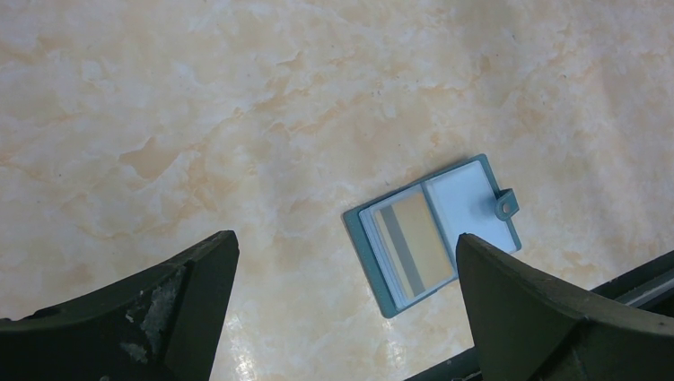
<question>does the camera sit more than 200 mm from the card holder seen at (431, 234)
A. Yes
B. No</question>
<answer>A. Yes</answer>
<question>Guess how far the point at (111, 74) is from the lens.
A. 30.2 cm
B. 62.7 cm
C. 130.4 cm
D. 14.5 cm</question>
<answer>A. 30.2 cm</answer>
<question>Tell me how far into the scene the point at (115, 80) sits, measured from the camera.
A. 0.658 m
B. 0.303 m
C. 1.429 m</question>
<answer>B. 0.303 m</answer>
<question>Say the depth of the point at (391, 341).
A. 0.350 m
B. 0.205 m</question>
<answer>A. 0.350 m</answer>
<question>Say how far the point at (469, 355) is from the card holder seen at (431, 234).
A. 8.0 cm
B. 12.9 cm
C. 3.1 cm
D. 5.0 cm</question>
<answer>B. 12.9 cm</answer>
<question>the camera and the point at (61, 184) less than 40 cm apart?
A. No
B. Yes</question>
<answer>B. Yes</answer>
